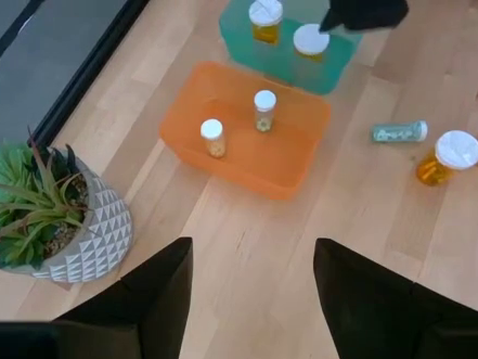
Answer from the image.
Splitting the image down the middle, would the left piece hold less or more of the round white cap near (457, 146) than the right piece?
A. less B. more
A. less
Suppose a robot drags the round white cap near (457, 146) a little to the right. Relative to the image, is that toward the centre or away from the centre?
A. toward the centre B. away from the centre
B. away from the centre
Does the potted plant near (40, 212) lie within pixel columns 0 to width / 2?
A. yes B. no
A. yes
